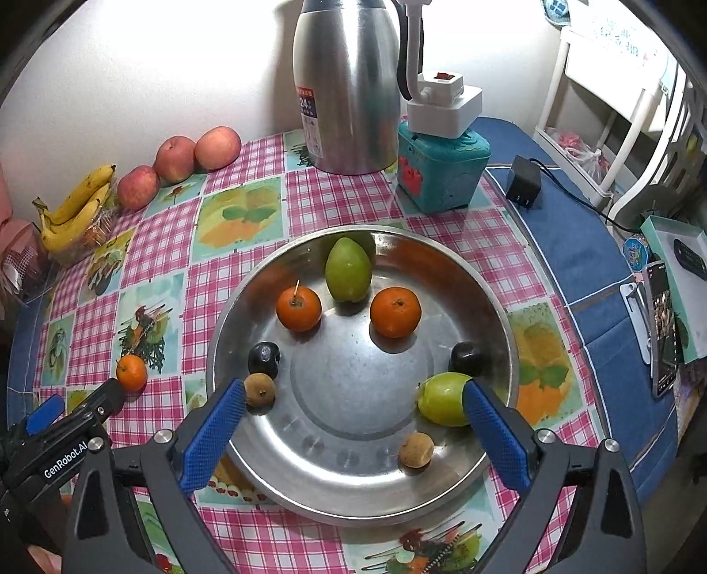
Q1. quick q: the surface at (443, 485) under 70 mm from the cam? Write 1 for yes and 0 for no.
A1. 0

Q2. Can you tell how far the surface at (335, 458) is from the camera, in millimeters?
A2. 180 mm

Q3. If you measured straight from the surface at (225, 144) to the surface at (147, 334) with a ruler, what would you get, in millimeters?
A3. 284 mm

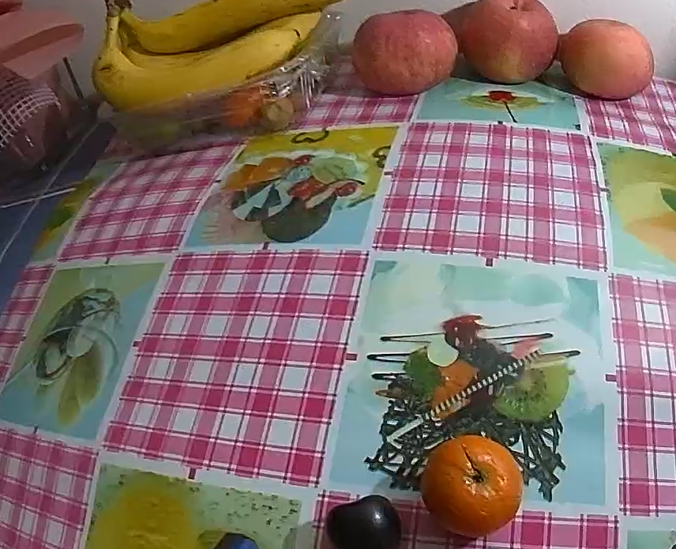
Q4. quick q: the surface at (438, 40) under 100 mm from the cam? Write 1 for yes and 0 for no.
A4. 0

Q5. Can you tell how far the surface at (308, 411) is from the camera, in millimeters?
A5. 209 mm

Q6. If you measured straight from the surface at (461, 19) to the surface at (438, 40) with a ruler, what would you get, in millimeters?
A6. 49 mm

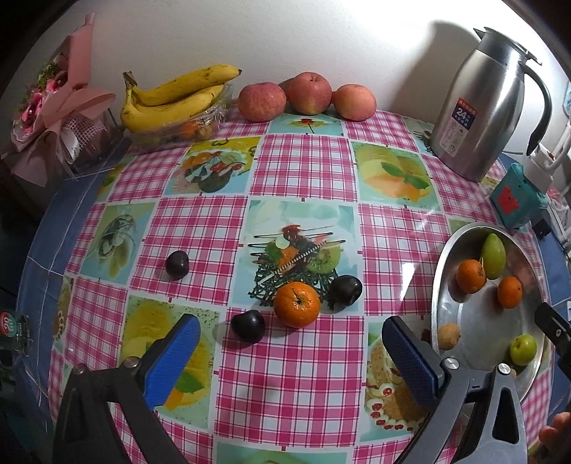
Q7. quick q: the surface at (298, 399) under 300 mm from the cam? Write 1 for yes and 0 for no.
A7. 1

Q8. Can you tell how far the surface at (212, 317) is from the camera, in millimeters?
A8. 186 mm

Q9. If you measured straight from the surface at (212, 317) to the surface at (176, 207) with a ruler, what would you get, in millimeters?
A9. 145 mm

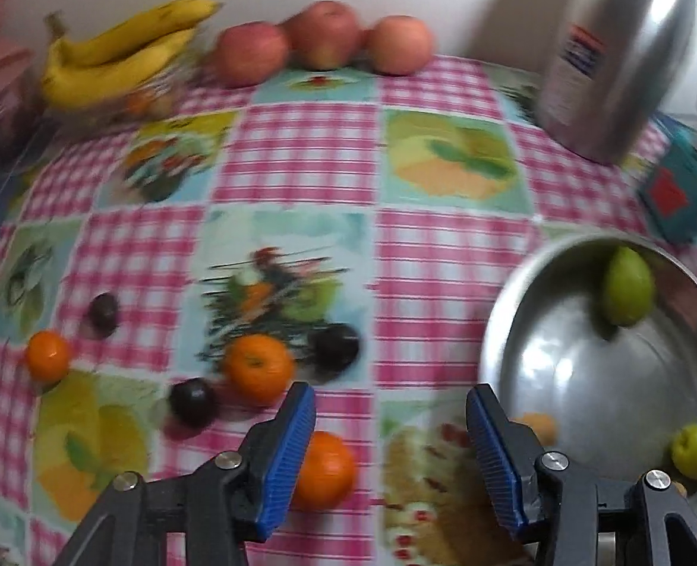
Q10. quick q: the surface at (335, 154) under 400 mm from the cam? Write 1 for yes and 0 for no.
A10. 1

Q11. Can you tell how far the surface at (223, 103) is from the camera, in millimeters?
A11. 321 mm

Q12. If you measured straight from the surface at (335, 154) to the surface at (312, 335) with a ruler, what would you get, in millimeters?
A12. 146 mm

